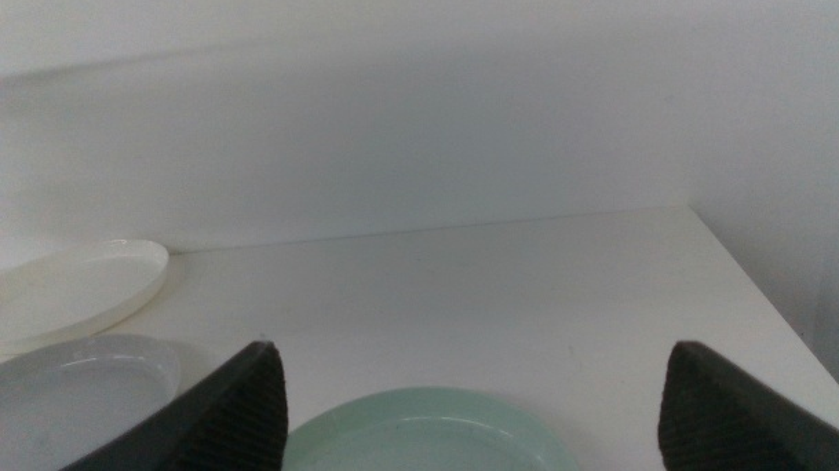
the green bowl at (429, 437) horizontal side vs hand - left
end effector lateral offset to the grey bowl at (83, 387) - left by 27.3 centimetres
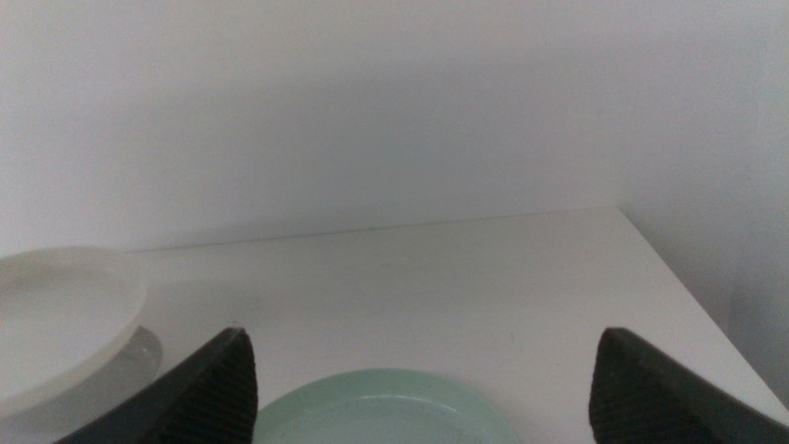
the white bowl at (62, 315) horizontal side vs hand - left
end effector lateral offset to the green bowl at (388, 413) - left by 0.9 centimetres
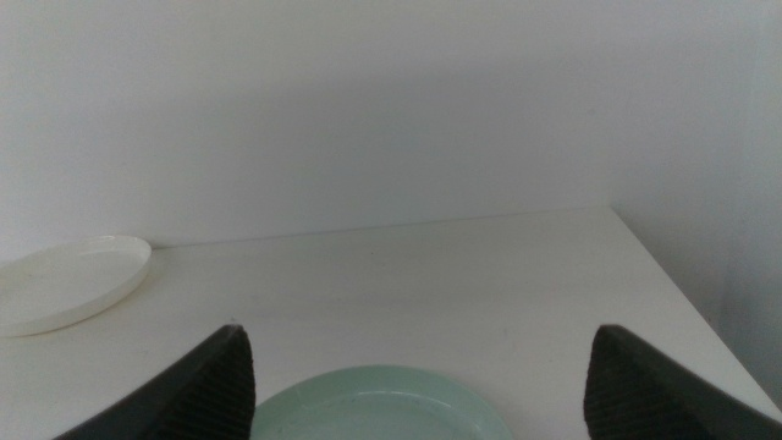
the mint bowl at (380, 403) horizontal side vs hand - left
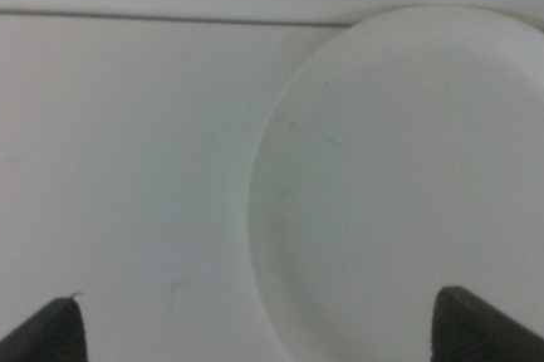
the white bowl at (430, 176) horizontal side vs hand - right
